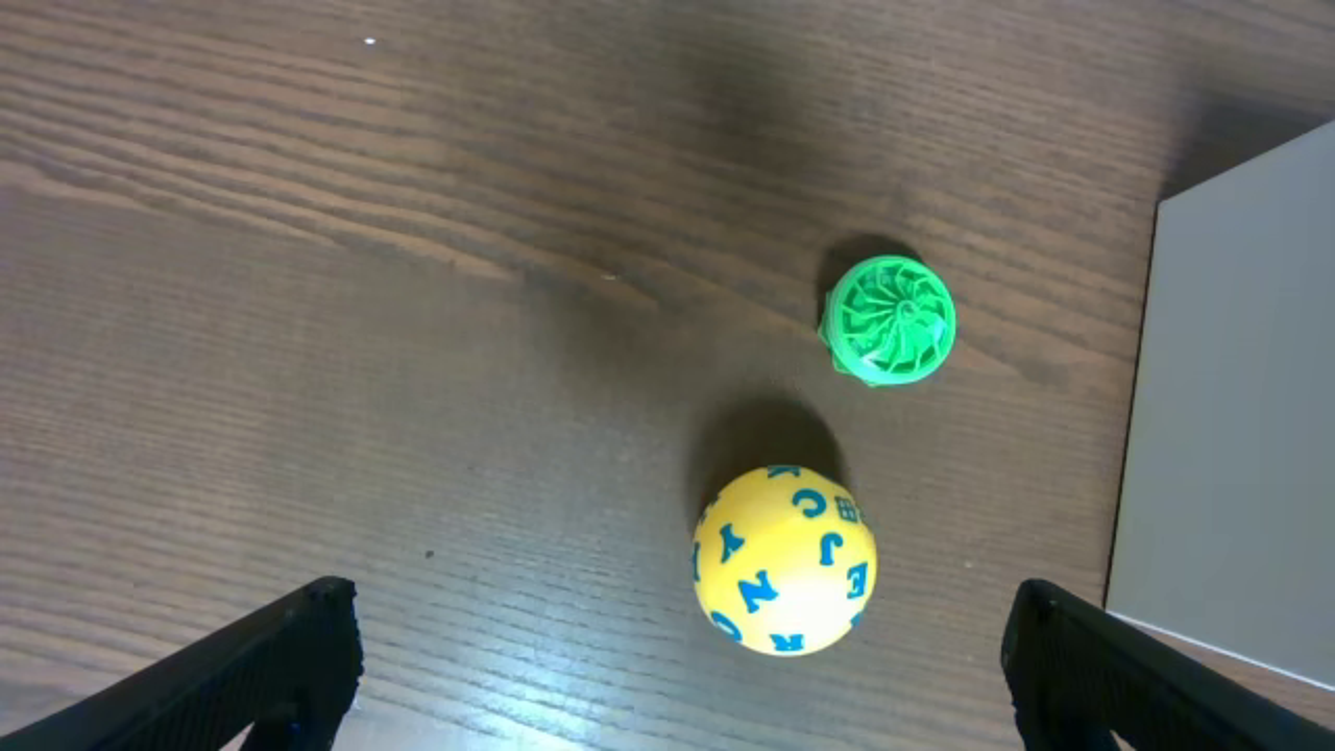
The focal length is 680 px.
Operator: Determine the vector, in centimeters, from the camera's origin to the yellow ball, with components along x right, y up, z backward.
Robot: (3.6, -5.4, -21.9)
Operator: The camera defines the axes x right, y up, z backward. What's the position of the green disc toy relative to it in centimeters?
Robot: (8.4, 2.0, -26.4)
